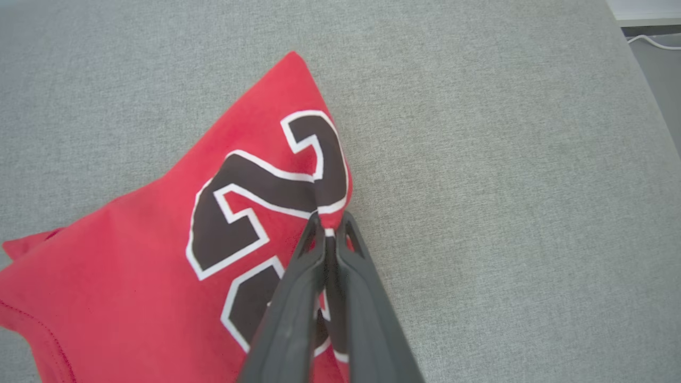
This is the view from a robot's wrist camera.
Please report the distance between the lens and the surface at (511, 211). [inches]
6.8
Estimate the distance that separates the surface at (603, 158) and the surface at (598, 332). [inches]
4.9
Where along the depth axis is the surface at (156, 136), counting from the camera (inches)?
7.0
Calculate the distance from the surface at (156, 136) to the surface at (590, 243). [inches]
12.2
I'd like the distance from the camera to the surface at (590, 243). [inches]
6.8
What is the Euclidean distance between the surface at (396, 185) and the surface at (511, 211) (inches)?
3.1
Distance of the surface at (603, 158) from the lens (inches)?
7.3
